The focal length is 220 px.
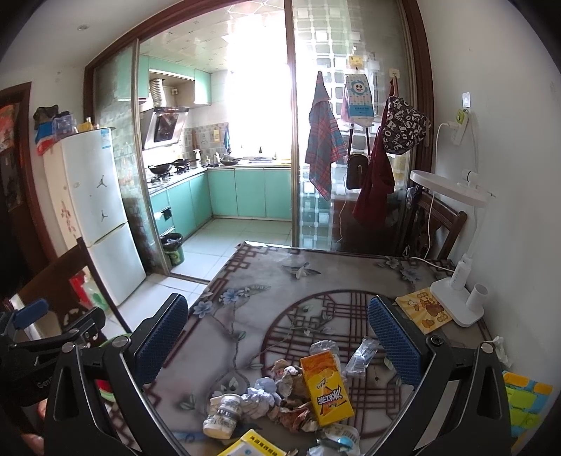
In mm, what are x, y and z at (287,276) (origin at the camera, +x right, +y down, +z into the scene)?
(34, 148, 681)

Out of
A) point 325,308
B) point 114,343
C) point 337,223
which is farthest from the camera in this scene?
point 337,223

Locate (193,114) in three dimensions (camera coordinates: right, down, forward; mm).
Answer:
(-1386, -1931, 3020)

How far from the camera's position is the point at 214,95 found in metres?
2.836

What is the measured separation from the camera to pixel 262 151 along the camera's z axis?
2997 mm

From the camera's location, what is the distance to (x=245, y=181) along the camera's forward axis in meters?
2.782

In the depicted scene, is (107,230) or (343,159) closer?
(343,159)

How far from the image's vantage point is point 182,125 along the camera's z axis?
2.605 metres

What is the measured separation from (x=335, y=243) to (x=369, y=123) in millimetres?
757

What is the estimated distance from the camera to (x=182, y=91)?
8.038ft

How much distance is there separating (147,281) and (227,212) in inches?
62.75

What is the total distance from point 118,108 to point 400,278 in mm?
2256

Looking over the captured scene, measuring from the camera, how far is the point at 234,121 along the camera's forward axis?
9.734 feet

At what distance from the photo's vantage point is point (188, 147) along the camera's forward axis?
122.70 inches

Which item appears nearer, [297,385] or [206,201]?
[297,385]

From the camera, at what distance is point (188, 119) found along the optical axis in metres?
2.991

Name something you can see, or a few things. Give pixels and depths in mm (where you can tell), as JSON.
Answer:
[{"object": "yellow box", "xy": [251, 444]}, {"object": "crushed paper cup", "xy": [222, 416]}, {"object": "patterned table", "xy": [281, 281], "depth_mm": 662}, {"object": "clear plastic wrapper", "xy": [363, 354]}, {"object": "small bin", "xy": [173, 248], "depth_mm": 1970}, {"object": "yellow coaster", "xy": [423, 309], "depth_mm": 480}]

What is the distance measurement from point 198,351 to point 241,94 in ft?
10.915
